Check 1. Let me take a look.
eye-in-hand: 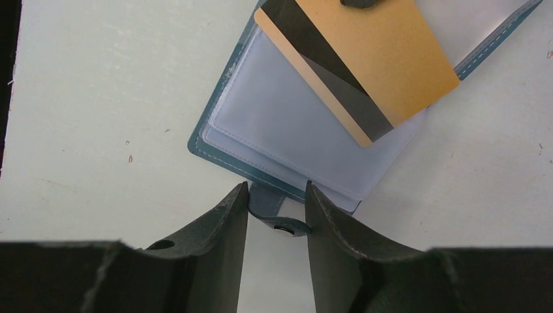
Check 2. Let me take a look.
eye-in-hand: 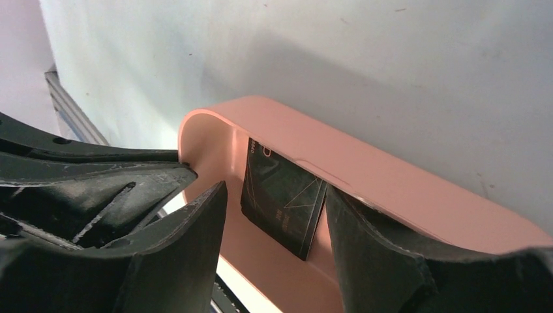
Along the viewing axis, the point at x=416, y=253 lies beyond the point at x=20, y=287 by 1.0 inches.
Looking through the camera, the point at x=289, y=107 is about 5.8 inches away.
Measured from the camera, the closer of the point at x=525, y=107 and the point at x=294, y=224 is the point at x=525, y=107.
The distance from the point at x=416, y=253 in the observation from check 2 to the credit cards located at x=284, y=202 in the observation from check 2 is 4.5 inches.
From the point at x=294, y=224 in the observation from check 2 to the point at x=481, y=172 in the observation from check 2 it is 4.0 inches.
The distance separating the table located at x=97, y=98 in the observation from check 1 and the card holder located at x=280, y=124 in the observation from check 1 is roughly 3.5 inches.
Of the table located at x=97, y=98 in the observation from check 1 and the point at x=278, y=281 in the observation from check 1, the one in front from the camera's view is the table located at x=97, y=98 in the observation from check 1.
